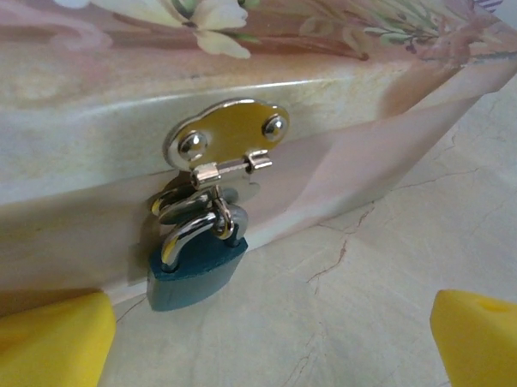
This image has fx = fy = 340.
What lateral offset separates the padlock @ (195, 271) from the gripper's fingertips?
0.020 m left.
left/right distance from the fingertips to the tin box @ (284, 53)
0.002 m right.
